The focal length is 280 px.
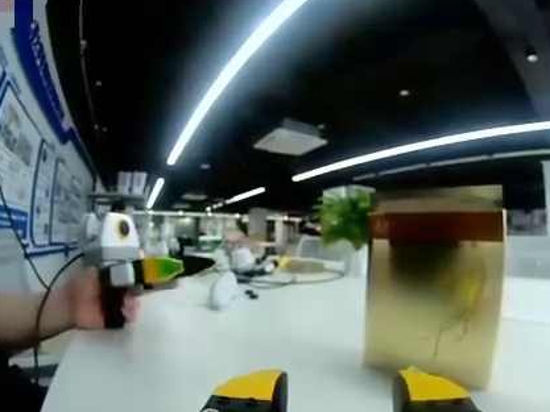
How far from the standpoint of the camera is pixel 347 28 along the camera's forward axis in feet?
7.336

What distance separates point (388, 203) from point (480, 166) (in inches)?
213.48

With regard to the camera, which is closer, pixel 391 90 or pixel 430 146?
pixel 391 90

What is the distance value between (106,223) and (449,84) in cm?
355.2

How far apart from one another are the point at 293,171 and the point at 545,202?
5.062 metres

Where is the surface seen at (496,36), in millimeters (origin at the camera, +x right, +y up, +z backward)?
(1943, 1801, -1698)

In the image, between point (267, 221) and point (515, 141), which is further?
point (267, 221)

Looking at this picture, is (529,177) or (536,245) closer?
(536,245)

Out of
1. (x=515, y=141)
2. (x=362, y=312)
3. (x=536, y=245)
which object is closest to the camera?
(x=362, y=312)

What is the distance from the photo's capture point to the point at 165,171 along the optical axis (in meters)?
5.945

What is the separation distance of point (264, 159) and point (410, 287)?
17.450 feet

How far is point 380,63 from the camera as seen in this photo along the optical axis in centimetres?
264.3

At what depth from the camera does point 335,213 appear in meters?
0.949

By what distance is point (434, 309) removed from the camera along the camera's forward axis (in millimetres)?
200

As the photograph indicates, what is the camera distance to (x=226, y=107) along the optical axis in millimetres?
3819

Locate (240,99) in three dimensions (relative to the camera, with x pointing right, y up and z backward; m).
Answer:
(-0.510, 1.449, -3.610)

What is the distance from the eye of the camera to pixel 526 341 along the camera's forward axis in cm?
21.2

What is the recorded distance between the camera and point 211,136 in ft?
15.270

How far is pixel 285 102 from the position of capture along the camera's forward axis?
11.860 ft

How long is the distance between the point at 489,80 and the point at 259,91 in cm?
282.7

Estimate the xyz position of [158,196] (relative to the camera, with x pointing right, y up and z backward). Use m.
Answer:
(-2.627, 0.279, -5.950)

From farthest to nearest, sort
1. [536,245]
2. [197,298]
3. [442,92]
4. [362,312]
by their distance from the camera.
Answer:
[442,92], [536,245], [197,298], [362,312]

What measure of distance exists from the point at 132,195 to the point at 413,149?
18.355ft
